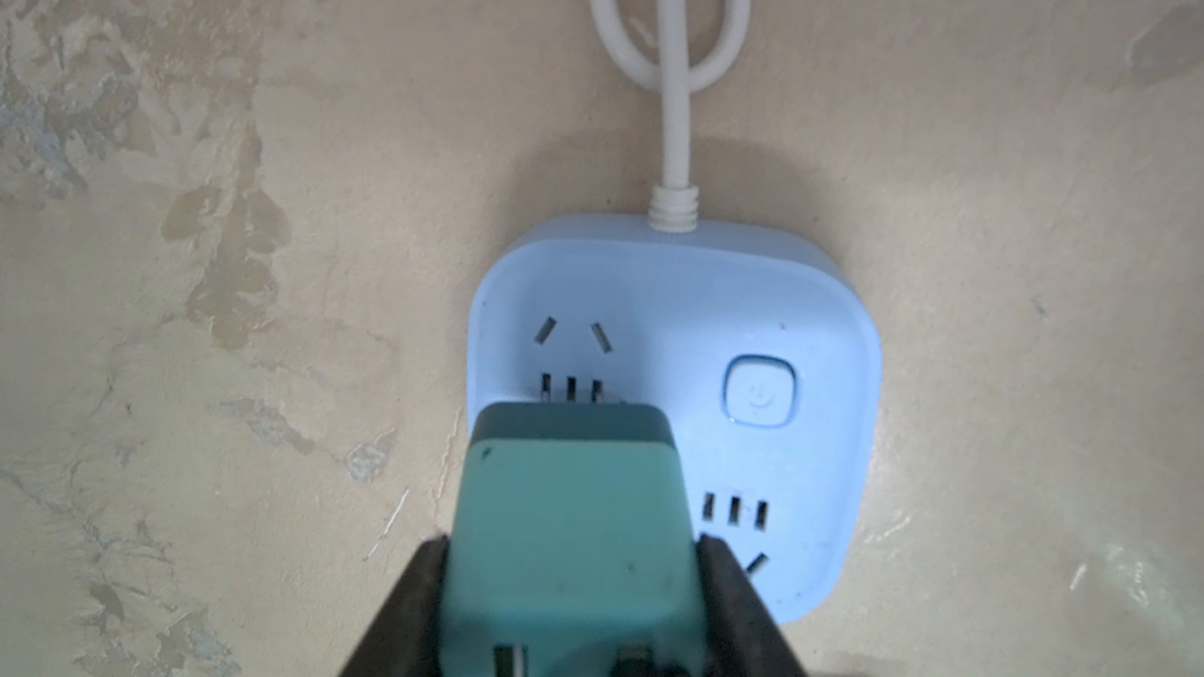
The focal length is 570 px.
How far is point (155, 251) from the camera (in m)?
0.194
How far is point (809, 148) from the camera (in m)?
0.142
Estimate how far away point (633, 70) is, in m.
0.143
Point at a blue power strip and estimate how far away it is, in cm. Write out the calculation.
Position in the image: (809, 302)
Edge pixels: (505, 254), (867, 476)
Apparent size = √((867 - 505)² + (476 - 254)²) = 425 px
Real size ≈ 9.6 cm
Depth = focal length · real size / apparent size = 570 · 9.6 / 425 = 12.9 cm
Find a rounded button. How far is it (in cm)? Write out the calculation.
Position in the image: (759, 392)
Edge pixels: (723, 387), (795, 394)
Apparent size = √((795 - 723)² + (394 - 387)²) = 72 px
Real size ≈ 1.6 cm
Depth = focal length · real size / apparent size = 570 · 1.6 / 72 = 12.7 cm
